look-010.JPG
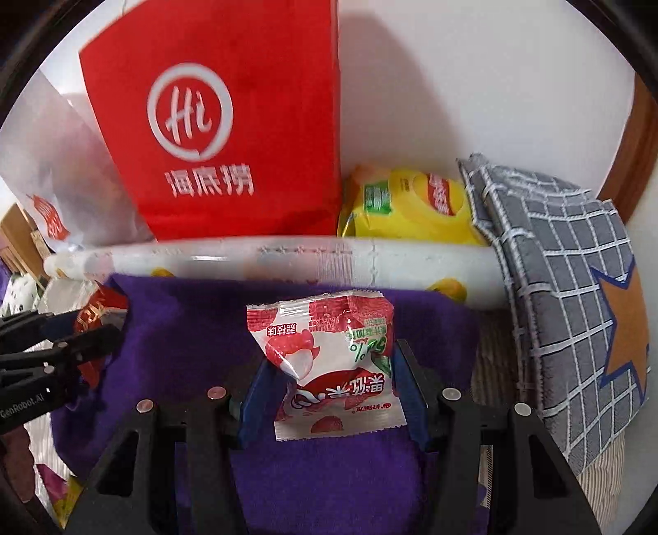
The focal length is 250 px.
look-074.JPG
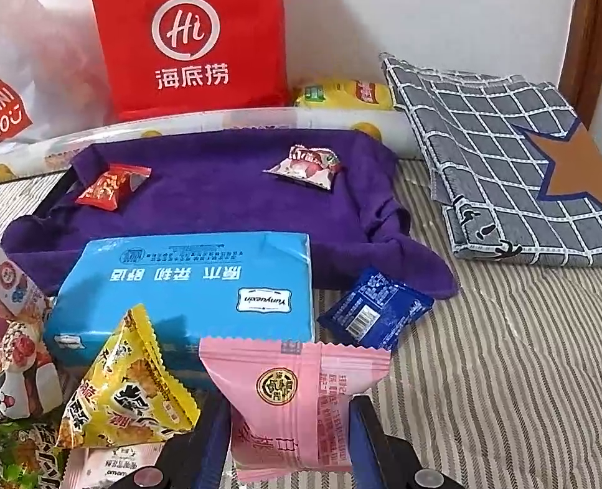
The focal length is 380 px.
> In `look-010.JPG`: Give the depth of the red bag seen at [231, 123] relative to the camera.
about 14.4 cm
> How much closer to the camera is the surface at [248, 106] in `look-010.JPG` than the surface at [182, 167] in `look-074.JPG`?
28.1 cm
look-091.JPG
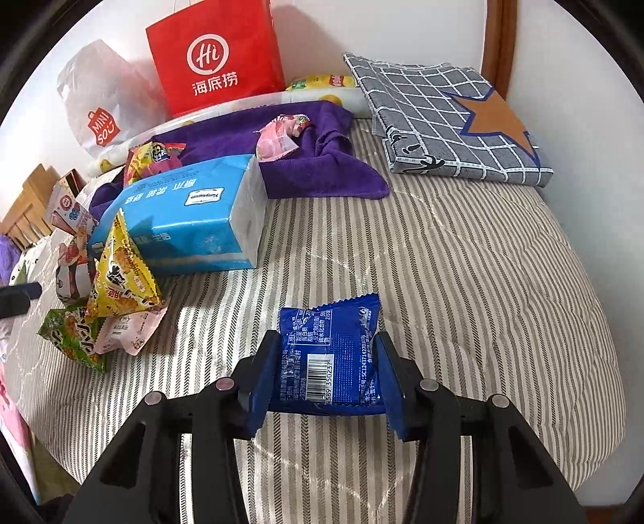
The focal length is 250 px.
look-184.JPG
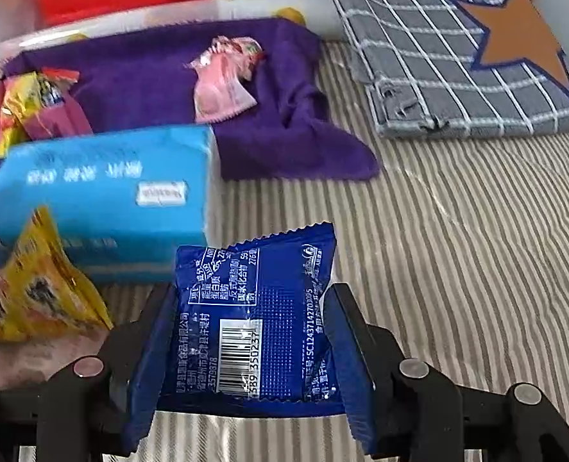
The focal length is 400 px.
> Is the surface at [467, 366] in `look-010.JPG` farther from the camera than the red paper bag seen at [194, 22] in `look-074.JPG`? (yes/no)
no
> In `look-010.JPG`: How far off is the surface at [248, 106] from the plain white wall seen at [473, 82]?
about 23.7 cm
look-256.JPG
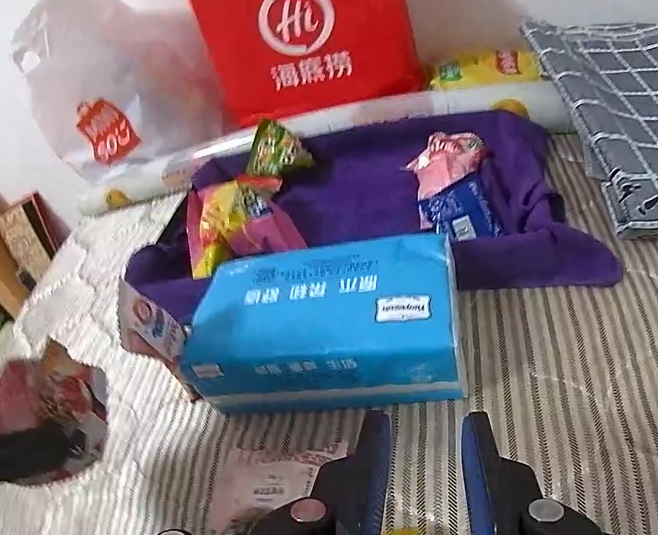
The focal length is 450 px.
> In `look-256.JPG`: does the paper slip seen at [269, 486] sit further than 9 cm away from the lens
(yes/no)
yes
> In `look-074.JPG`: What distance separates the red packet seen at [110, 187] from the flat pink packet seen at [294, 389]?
about 33.2 cm
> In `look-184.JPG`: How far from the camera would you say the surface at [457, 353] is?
about 20.6 cm
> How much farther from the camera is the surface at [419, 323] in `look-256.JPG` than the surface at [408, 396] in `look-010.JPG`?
12.5 cm
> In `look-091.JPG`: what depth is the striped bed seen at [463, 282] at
about 16.6 cm
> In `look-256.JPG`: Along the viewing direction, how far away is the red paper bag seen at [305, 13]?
about 42.4 cm
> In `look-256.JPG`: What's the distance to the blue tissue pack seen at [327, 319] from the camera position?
about 22.7 cm
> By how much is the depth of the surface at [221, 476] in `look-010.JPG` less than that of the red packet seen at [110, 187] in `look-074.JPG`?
31.2 cm
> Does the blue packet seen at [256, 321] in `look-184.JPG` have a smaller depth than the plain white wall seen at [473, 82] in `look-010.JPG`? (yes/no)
yes
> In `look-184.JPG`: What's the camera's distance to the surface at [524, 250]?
about 24.8 cm
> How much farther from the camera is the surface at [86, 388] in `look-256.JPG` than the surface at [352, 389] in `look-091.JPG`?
6.3 cm
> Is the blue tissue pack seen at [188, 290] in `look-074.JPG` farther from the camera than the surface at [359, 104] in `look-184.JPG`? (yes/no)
no
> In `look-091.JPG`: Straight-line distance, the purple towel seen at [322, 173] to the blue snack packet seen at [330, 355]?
about 16.1 cm
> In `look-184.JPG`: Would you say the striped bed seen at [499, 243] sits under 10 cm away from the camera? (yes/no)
no
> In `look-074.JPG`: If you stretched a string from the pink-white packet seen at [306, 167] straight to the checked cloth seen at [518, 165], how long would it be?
about 23.2 cm
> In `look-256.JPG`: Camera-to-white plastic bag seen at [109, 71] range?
about 45.7 cm
